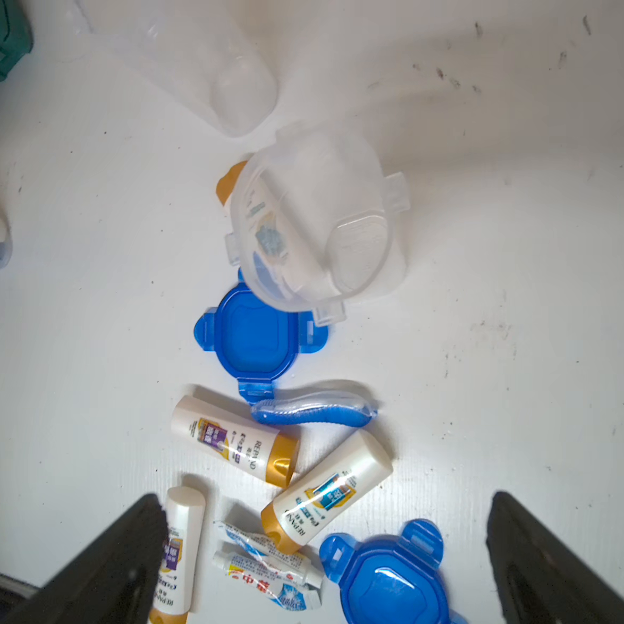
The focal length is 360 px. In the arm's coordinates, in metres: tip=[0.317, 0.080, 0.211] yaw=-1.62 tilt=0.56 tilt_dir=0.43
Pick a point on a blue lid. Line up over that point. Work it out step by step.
Blue lid: pixel (394, 601)
Where the gripper would land: (391, 385)
Offset right in the image ≈ 0.002 m
Offset up in the image ≈ -0.161 m
Image right, in the arm's axes = (cos(yaw), sin(yaw)) = (cos(-1.62), sin(-1.62)) = (-0.049, -0.999)
Image up, in the arm's axes = (-sin(yaw), cos(yaw)) = (0.999, -0.049)
Move = offset right · image right + offset up · image up = 0.002 · (-0.049, -0.999) + (-0.161) · (0.999, -0.049) = (-0.161, 0.006) m
New position = tip + move = (0.317, 0.080) + (-0.161, 0.006) = (0.156, 0.086) m
Distance to move = √((-0.161)² + 0.006²) = 0.161 m
Lined up already (within 0.02 m)? 0.161 ≥ 0.02, so no
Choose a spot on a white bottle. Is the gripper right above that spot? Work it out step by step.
White bottle: pixel (185, 501)
Where the gripper would land: (391, 385)
Offset right in the image ≈ -0.186 m
Offset up in the image ≈ -0.107 m
Image right, in the arm's axes = (cos(yaw), sin(yaw)) = (cos(-1.62), sin(-1.62)) = (-0.049, -0.999)
Image up, in the arm's axes = (-sin(yaw), cos(yaw)) = (0.999, -0.049)
Move = offset right · image right + offset up · image up = -0.186 · (-0.049, -0.999) + (-0.107) · (0.999, -0.049) = (-0.098, 0.191) m
New position = tip + move = (0.317, 0.080) + (-0.098, 0.191) = (0.219, 0.271) m
Distance to move = √((-0.098)² + 0.191²) = 0.215 m
Lined up (within 0.02 m)? 0.215 ≥ 0.02, so no
